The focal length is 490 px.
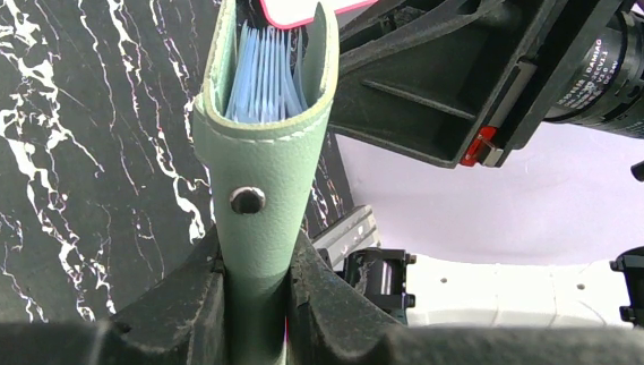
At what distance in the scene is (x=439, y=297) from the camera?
0.50 meters

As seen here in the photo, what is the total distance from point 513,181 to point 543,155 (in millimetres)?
55

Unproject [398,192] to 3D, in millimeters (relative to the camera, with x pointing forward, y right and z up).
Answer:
(820, 123, -16)

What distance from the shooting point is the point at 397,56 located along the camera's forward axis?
19.5cm

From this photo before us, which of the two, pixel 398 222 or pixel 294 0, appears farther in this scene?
pixel 398 222

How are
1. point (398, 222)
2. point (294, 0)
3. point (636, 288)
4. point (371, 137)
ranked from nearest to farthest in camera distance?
point (371, 137) < point (636, 288) < point (294, 0) < point (398, 222)

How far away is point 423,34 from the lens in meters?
0.19

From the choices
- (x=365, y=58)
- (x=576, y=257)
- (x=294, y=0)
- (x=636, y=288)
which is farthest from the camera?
(x=576, y=257)

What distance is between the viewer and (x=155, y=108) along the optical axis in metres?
0.45

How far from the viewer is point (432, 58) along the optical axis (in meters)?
0.20

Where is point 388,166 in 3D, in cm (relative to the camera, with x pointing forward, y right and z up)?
(80.8, 10.5, 2.7)

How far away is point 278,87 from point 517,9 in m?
0.13

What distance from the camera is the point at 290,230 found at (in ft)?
0.33

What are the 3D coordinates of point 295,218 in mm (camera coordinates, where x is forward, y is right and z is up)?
(101, -6, -7)

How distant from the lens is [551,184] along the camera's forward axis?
72.5cm

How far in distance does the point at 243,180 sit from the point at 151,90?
15.60 inches

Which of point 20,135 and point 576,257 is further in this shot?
point 576,257

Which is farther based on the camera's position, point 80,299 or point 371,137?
point 80,299

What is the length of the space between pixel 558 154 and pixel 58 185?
0.64 meters

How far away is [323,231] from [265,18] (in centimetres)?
30.6

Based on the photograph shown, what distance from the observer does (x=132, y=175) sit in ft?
1.34

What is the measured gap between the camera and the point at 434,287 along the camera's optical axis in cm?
50.3

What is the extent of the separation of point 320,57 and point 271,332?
67 mm
